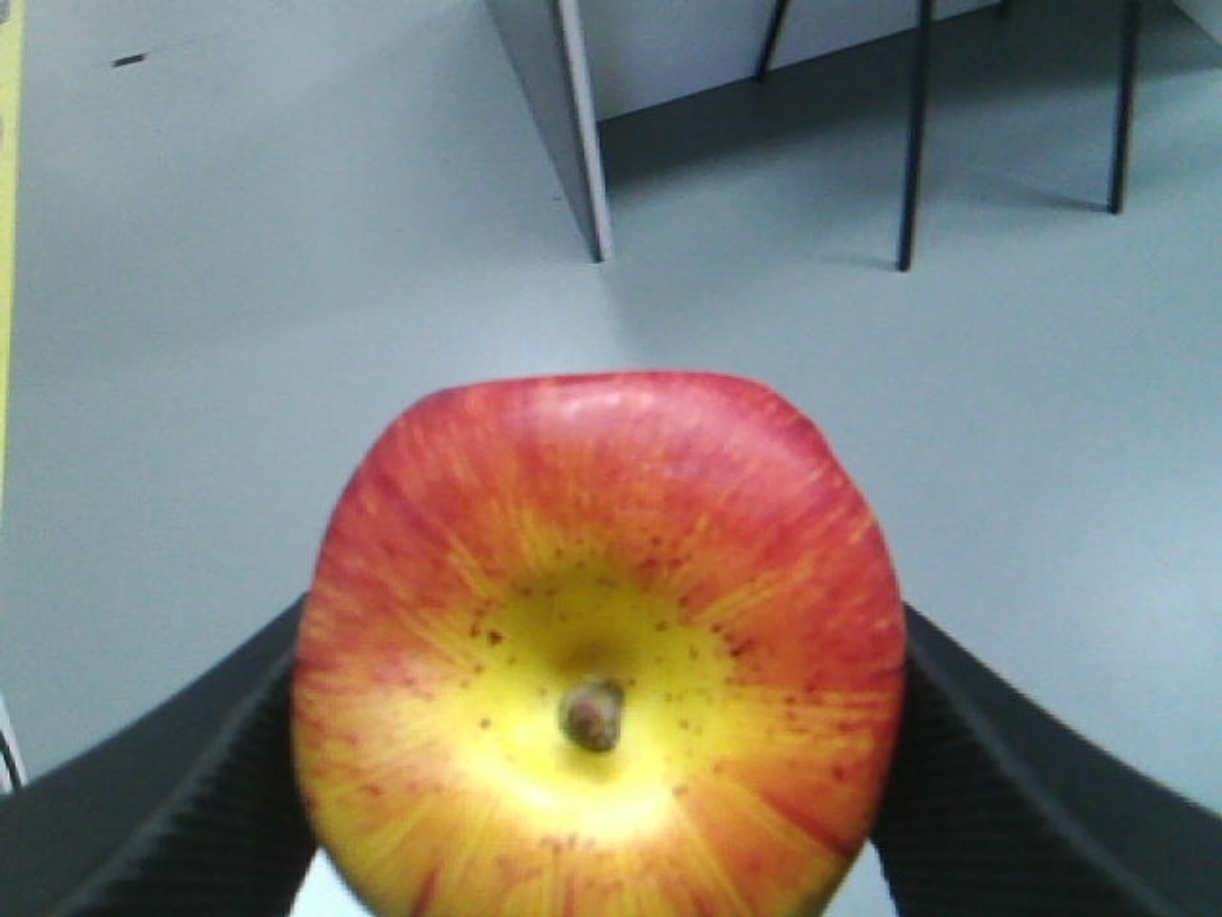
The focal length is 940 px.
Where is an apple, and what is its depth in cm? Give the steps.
Position in the image: (600, 669)
Endpoints: (300, 643), (904, 643)
Size in pixels = 904 - 300 = 604 px
Actual size ≈ 6.8 cm
Distance = focal length · actual size / size in pixels = 940 · 6.8 / 604 = 10.6 cm
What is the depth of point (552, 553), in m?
0.108
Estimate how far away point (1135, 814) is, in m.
0.084
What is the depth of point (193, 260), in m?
1.637
